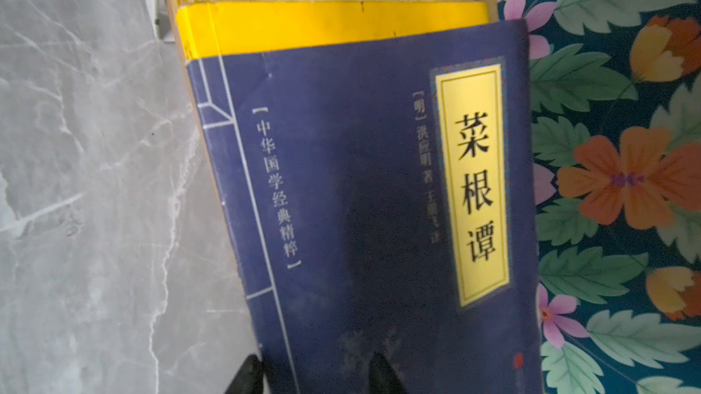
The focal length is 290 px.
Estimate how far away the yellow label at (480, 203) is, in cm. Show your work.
Actual size ≈ 9.2 cm
Edges: (467, 69), (489, 292)
Size in pixels = √((489 − 467)² + (292 − 69)²) = 224 px
Depth = focal length × actual size ÷ size in pixels = 290 × 9.2 ÷ 224 = 11.9 cm
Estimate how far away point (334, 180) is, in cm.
10.0
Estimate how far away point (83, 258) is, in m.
0.117
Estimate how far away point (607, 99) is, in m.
0.218
